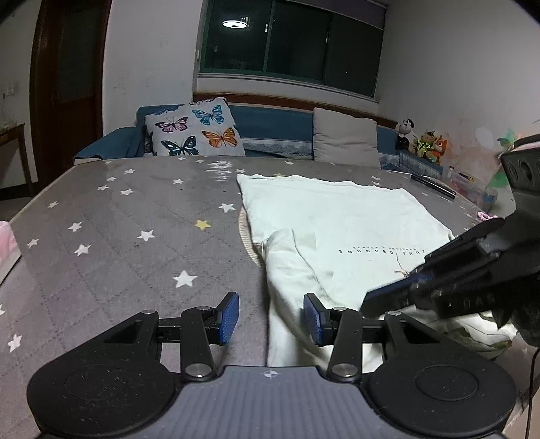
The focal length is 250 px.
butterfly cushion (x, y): (194,128)
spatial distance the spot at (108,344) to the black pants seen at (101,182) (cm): no black pants visible
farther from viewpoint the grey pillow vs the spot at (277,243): grey pillow
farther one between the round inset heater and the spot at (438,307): no round inset heater in view
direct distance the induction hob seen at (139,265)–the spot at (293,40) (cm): can't see any induction hob
